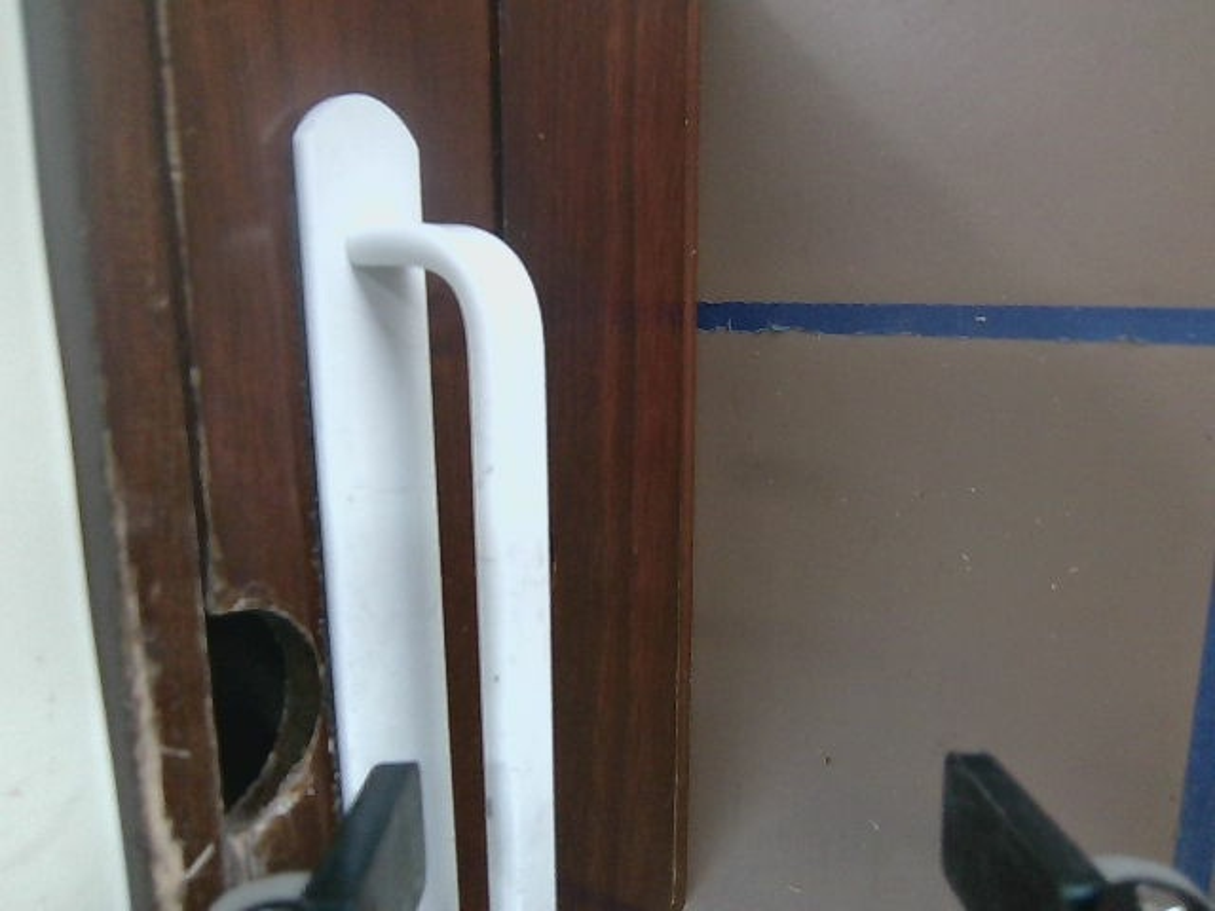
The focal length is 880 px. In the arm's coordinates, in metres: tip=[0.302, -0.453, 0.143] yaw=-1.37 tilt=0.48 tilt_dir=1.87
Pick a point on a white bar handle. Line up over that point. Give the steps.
White bar handle: pixel (504, 570)
Where the gripper would land: (856, 575)
Offset right in the image ≈ -0.023 m
Offset up in the image ≈ 0.041 m
Image right, in the arm's axes = (cos(yaw), sin(yaw)) = (cos(-1.37), sin(-1.37)) = (0.199, -0.980)
Image up, in the arm's axes = (-sin(yaw), cos(yaw)) = (0.980, 0.199)
Move = offset right · image right + offset up · image up = -0.023 · (0.199, -0.980) + 0.041 · (0.980, 0.199) = (0.036, 0.031) m
Target = tip + move = (0.302, -0.453) + (0.036, 0.031) = (0.338, -0.422) m
Length of the move = √(0.036² + 0.031²) = 0.048 m
Lined up before the move (within 0.02 m)? 0.048 ≥ 0.02, so no
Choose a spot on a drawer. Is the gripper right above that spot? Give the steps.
Drawer: pixel (587, 380)
Where the gripper would land: (856, 575)
Offset right in the image ≈ -0.054 m
Offset up in the image ≈ 0.068 m
Image right, in the arm's axes = (cos(yaw), sin(yaw)) = (cos(-1.37), sin(-1.37)) = (0.199, -0.980)
Image up, in the arm's axes = (-sin(yaw), cos(yaw)) = (0.980, 0.199)
Move = offset right · image right + offset up · image up = -0.054 · (0.199, -0.980) + 0.068 · (0.980, 0.199) = (0.056, 0.066) m
Target = tip + move = (0.302, -0.453) + (0.056, 0.066) = (0.358, -0.387) m
Length of the move = √(0.056² + 0.066²) = 0.087 m
Lined up (within 0.02 m)? 0.087 ≥ 0.02, so no
